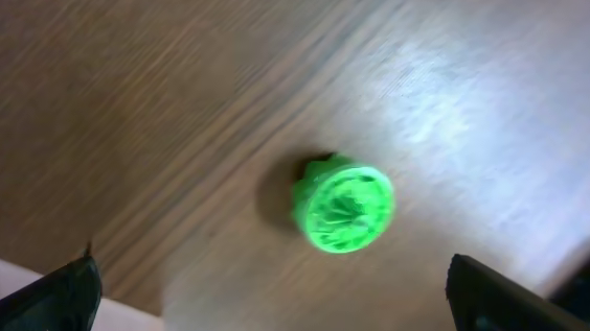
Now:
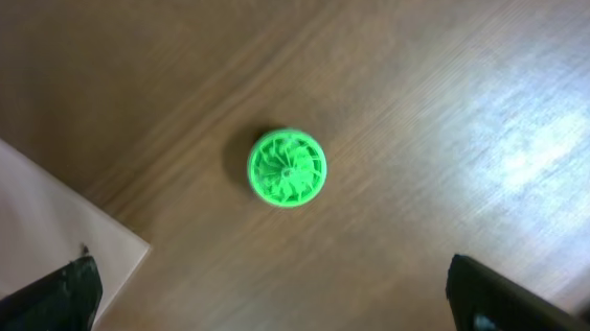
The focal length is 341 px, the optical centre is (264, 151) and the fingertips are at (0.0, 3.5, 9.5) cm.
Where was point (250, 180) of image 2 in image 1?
[303, 227]
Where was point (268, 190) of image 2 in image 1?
[328, 239]
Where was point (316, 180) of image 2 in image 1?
[381, 216]
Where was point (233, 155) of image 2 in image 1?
[270, 192]
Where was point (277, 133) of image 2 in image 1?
[341, 169]
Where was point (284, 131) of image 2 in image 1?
[347, 165]
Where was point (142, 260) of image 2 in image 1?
out of view
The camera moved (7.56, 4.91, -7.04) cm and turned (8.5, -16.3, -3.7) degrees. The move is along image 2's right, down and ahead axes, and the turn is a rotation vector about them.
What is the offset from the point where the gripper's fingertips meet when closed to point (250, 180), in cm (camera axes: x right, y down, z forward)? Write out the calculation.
In image 1: (303, 227)
Lens distortion: small
Without the rotation = (303, 227) rotated by (-8.5, 16.3, 3.7) degrees = (405, 297)
Parallax in x = 405 - 250 = 155 px
Pixels from centre = 405 - 264 = 141 px
Depth = (focal length * move right - pixels from centre * move ahead) / parallax = (341 * 7.56 - 141 * (-7.04)) / 155 = (2577.96 - (-992.64)) / 155 = 3570.6 / 155 = 23.0 cm
Right of the camera = (x - centre x) * depth / focal length = (250 - 264) * 23.0 / 341 = -0.9 cm
Down from the camera = (y - centre y) * depth / focal length = (180 - 151) * 23.0 / 341 = 2.0 cm
From the fingertips = (right, down, depth) - fingertips = (-0.9, 2.0, 23.0) - (0.0, 3.5, 9.5) = (-0.9, -1.5, 13.5) cm
Between the fingers? no
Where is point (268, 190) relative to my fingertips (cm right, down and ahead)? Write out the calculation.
In image 1: (328, 239)
Lens distortion: small
Without the rotation = (328, 239) rotated by (-8.5, 16.3, 3.7) degrees = (435, 316)
Parallax in x = 435 - 268 = 167 px
Pixels from centre = 435 - 264 = 171 px
Depth = (focal length * move right - pixels from centre * move ahead) / parallax = (341 * 7.56 - 171 * (-7.04)) / 167 = (2577.96 - (-1203.84)) / 167 = 3781.8 / 167 = 22.6 cm
Right of the camera = (x - centre x) * depth / focal length = (268 - 264) * 22.6 / 341 = 0.3 cm
Down from the camera = (y - centre y) * depth / focal length = (190 - 151) * 22.6 / 341 = 2.6 cm
From the fingertips = (right, down, depth) - fingertips = (0.3, 2.6, 22.6) - (0.0, 3.5, 9.5) = (0.3, -0.9, 13.1) cm
Between the fingers? no
